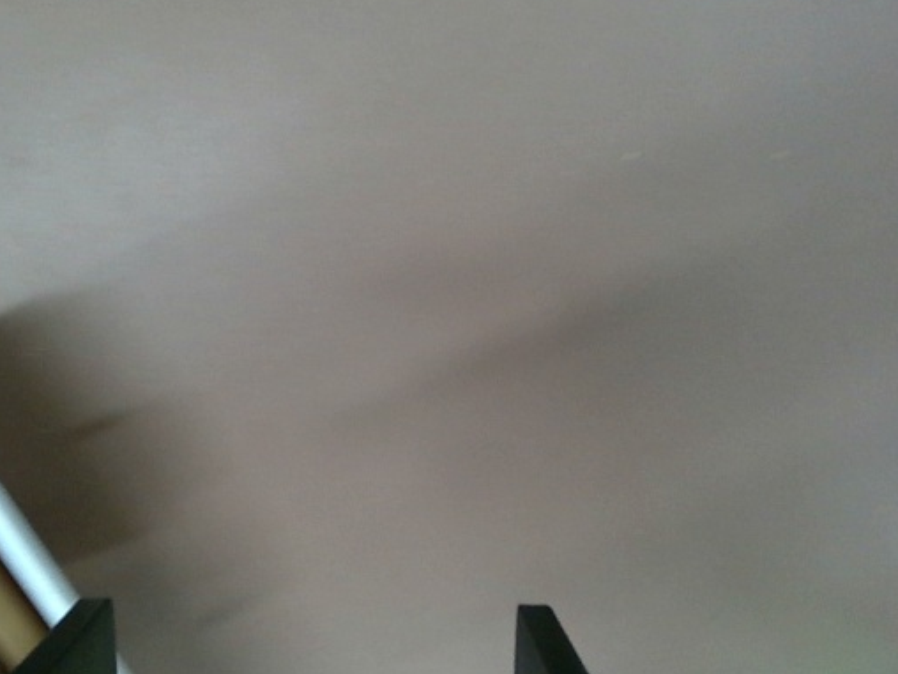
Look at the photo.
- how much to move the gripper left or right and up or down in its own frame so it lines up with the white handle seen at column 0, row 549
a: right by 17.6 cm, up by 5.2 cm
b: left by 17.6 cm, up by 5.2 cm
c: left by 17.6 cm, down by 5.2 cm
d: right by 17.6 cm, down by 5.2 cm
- c: left by 17.6 cm, down by 5.2 cm
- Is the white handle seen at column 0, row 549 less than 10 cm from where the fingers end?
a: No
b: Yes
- a: No
